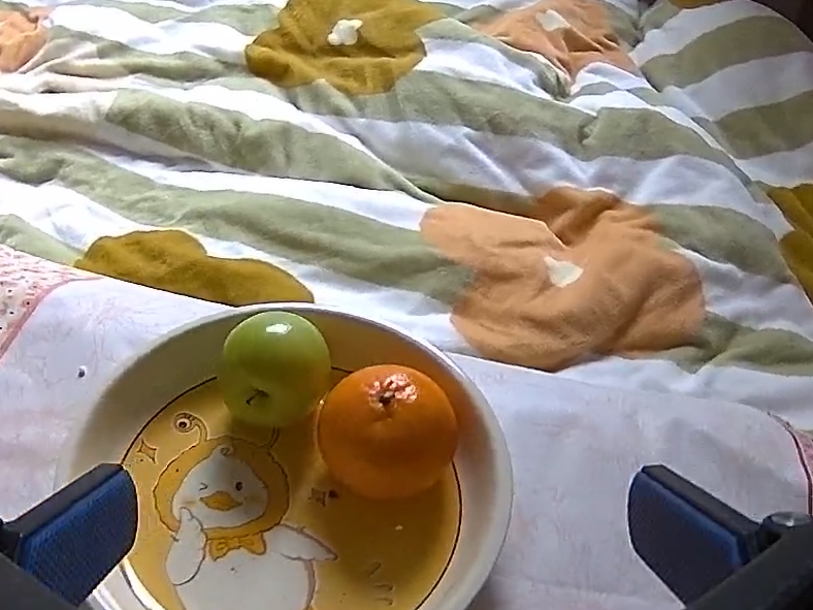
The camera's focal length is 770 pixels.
### depth from camera for the cream duck-print bowl
Estimated at 32.4 centimetres.

### How far away from the viewer does the round orange sit?
Close to 31.5 centimetres.

### Is the round green apple small enough across to fit a 3 centimetres opening? Write 1 for yes and 0 for no.
0

### Grasp planning: width of the round orange?
Around 6.2 centimetres across.

